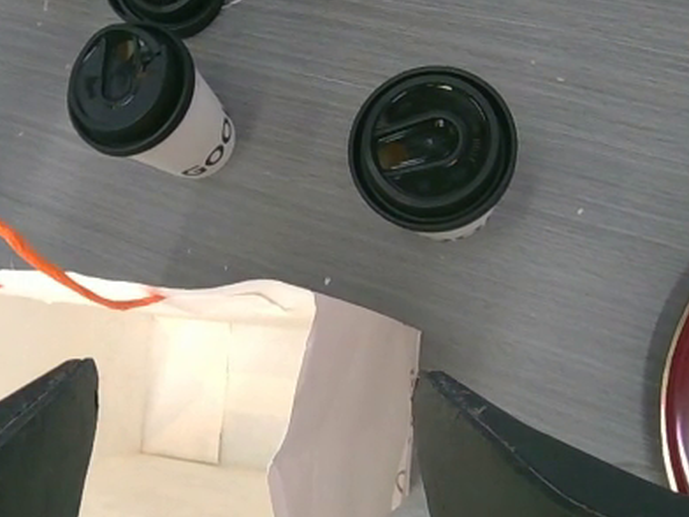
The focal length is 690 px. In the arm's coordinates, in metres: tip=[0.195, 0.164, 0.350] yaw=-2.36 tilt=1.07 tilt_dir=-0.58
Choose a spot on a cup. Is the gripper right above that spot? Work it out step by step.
Cup: pixel (143, 104)
Going straight down, the gripper lands at: (439, 407)
Error right in the image ≈ -0.158 m
Error up in the image ≈ 0.182 m
Image right, in the arm's axes = (cos(yaw), sin(yaw)) = (cos(-2.36), sin(-2.36)) = (-0.710, -0.704)
Image up, in the arm's axes = (-sin(yaw), cos(yaw)) = (0.704, -0.710)
Move = error right * image right + error up * image up = -0.158 * (-0.710, -0.704) + 0.182 * (0.704, -0.710) = (0.240, -0.018) m
New position = tip + move = (0.195, 0.164) + (0.240, -0.018) = (0.435, 0.146) m
Length of the move = sqrt(0.240^2 + (-0.018)^2) = 0.241 m
Lined up (within 0.02 m)? 0.241 >= 0.02, so no
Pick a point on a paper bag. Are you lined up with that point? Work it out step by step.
Paper bag: pixel (252, 456)
Going straight down, the gripper lands at: (439, 407)
Error right in the image ≈ -0.135 m
Error up in the image ≈ -0.037 m
Image right, in the arm's axes = (cos(yaw), sin(yaw)) = (cos(-2.36), sin(-2.36)) = (-0.710, -0.704)
Image up, in the arm's axes = (-sin(yaw), cos(yaw)) = (0.704, -0.710)
Move = error right * image right + error up * image up = -0.135 * (-0.710, -0.704) + (-0.037) * (0.704, -0.710) = (0.070, 0.121) m
New position = tip + move = (0.195, 0.164) + (0.070, 0.121) = (0.265, 0.285) m
Length of the move = sqrt(0.070^2 + 0.121^2) = 0.140 m
Lined up (within 0.02 m)? 0.140 >= 0.02, so no
